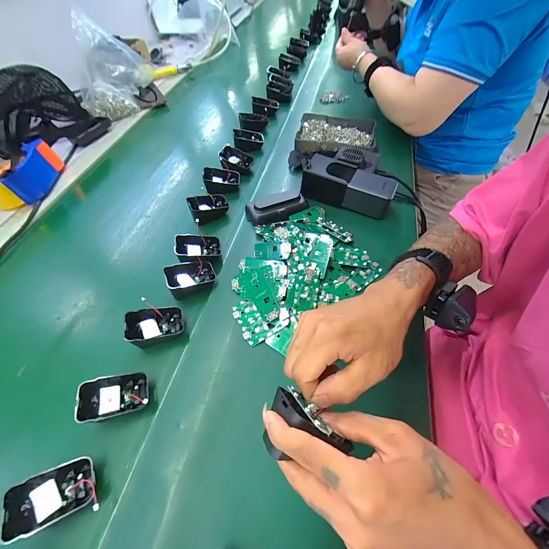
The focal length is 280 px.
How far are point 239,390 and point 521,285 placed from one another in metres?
0.356

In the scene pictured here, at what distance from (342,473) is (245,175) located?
54.9 centimetres

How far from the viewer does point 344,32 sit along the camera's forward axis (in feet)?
2.143

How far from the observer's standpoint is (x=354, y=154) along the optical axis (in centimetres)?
51.5

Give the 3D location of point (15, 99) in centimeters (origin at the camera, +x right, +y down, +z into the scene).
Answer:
(-63.6, -43.0, 68.4)

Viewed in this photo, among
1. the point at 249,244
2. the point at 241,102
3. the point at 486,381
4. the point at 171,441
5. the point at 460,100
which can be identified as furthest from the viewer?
the point at 241,102

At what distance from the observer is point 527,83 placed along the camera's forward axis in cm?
56.9

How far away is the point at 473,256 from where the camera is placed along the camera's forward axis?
1.082 feet

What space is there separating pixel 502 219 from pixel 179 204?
0.508 meters

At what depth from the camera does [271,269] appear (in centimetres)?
40.3

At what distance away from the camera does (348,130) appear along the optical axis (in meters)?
0.614

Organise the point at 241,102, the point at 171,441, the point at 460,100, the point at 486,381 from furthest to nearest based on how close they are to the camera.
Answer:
the point at 241,102
the point at 460,100
the point at 486,381
the point at 171,441

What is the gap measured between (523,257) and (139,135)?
0.889m

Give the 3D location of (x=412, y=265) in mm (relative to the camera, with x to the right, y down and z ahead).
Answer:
(144, -10, 290)

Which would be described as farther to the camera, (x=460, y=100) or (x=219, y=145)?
(x=219, y=145)

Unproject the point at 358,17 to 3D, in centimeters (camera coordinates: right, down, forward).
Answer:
(20.5, -63.1, 68.5)

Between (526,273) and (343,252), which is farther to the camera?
(343,252)

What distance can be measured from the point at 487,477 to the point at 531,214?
11.07 inches

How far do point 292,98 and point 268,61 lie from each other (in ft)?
2.001

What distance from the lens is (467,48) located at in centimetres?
50.1

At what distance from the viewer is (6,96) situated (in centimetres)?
67.3

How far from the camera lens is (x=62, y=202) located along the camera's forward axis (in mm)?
627

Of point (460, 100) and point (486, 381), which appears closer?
point (486, 381)
